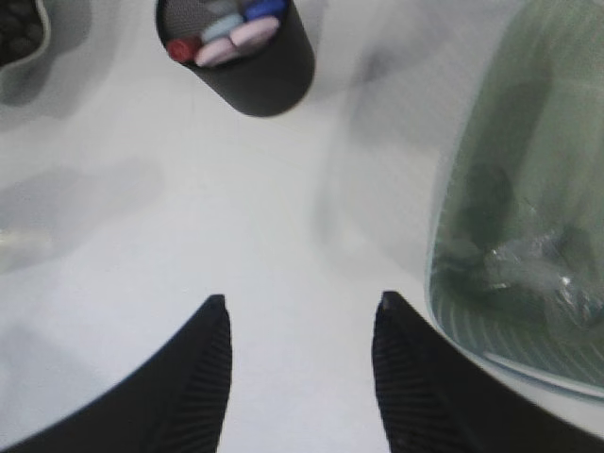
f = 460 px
- From where this photo was taken, how far away is the spot at <176, 202>, in inches? Roughly is fine.
- 15 inches
- How much distance separates the camera from the spot at <394, 412>, in inches? Roughly is fine.
- 4 inches
- Is the spot at <467, 209> in excess of 18 inches from the lens?
- no
